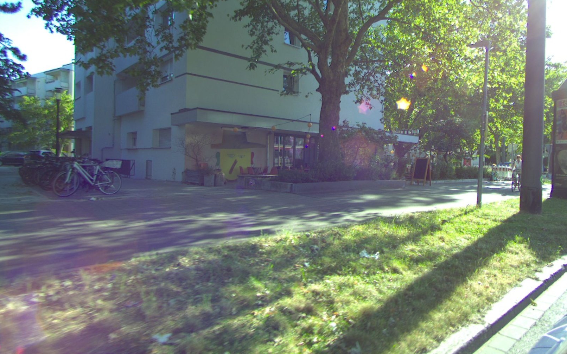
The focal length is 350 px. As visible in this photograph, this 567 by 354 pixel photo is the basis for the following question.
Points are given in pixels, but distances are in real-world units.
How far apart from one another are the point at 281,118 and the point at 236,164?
3251 mm

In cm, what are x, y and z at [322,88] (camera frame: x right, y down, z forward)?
(148, -327, 1327)

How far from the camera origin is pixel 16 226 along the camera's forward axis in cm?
509

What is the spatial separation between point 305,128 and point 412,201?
30.5ft

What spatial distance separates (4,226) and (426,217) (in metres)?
7.72

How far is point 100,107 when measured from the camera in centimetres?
2261

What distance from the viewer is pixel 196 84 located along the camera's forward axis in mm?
16249

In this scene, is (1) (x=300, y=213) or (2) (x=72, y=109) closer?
(1) (x=300, y=213)

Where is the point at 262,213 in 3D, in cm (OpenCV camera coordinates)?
(-42, 72, 715)

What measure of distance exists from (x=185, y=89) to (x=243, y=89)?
3290mm

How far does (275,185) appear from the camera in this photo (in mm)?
11694

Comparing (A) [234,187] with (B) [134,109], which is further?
(B) [134,109]

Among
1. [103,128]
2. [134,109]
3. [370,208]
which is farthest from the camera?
[103,128]

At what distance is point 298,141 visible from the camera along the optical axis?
21954 mm

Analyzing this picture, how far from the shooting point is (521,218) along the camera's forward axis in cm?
838

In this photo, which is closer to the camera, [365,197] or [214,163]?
[365,197]

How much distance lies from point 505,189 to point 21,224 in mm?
17763

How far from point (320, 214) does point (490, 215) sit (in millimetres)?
4480

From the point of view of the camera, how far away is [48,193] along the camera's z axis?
937 centimetres

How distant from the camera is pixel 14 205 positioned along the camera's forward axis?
6797mm

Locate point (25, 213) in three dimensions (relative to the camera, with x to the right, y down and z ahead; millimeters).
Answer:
(-4534, 609, 6042)

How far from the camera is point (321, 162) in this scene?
44.1 feet

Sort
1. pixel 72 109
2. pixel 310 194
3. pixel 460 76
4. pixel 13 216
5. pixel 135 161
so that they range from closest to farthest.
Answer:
pixel 13 216, pixel 310 194, pixel 460 76, pixel 135 161, pixel 72 109
